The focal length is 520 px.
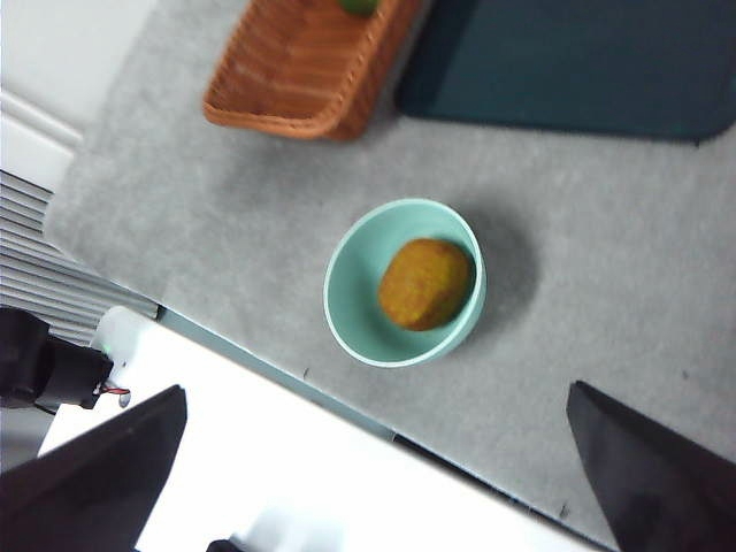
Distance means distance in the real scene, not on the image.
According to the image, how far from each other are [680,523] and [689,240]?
0.283m

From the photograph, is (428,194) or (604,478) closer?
(604,478)

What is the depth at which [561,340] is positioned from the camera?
1.116ft

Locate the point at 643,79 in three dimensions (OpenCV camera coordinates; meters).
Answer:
(0.185, -0.135, 0.362)

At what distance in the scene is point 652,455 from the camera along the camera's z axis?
0.292ft

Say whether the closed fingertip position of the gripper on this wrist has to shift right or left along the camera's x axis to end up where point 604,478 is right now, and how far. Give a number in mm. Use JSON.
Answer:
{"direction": "right", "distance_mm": 45}

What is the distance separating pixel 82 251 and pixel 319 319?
1.312 feet

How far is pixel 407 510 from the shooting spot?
0.359 metres

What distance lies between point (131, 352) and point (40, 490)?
522 millimetres

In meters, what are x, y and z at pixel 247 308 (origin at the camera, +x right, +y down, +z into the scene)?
(-0.122, 0.032, 0.491)

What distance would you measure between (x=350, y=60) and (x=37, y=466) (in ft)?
1.626

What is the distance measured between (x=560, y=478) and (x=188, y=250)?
427 millimetres

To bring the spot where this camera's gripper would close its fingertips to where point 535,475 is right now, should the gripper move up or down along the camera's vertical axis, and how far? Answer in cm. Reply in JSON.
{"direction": "down", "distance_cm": 9.5}

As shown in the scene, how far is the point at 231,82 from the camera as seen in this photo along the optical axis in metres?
0.534

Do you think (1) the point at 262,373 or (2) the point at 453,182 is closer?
(2) the point at 453,182

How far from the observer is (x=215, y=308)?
1.682 ft

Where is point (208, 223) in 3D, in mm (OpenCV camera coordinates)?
(-181, -55, 558)

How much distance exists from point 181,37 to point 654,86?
0.610 metres

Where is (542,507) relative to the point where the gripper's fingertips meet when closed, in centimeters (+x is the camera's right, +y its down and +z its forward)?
(9.9, 11.2, 19.3)

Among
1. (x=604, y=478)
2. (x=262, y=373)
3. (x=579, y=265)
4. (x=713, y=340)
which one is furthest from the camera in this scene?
(x=262, y=373)

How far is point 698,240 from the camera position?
1.042ft

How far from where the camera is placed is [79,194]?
0.715 m

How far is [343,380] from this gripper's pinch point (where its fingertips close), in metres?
0.299

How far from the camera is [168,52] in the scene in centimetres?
71.4

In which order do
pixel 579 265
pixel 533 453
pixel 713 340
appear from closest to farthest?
pixel 713 340 → pixel 533 453 → pixel 579 265

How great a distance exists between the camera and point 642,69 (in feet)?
1.198
